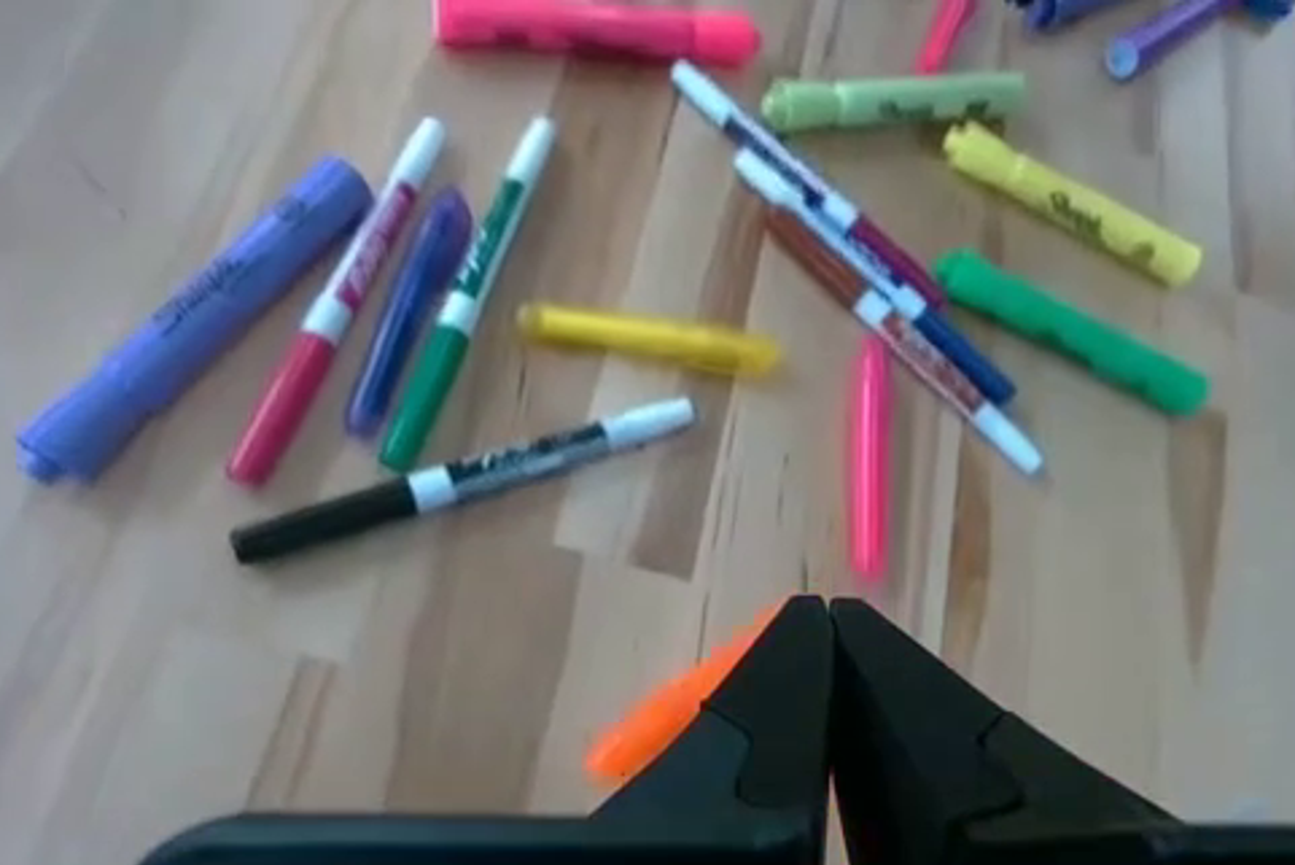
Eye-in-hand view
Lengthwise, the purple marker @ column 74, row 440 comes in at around 12.1cm.
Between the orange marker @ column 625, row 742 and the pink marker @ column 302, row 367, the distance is 14.1cm.
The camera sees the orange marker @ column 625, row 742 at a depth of 24.6cm.
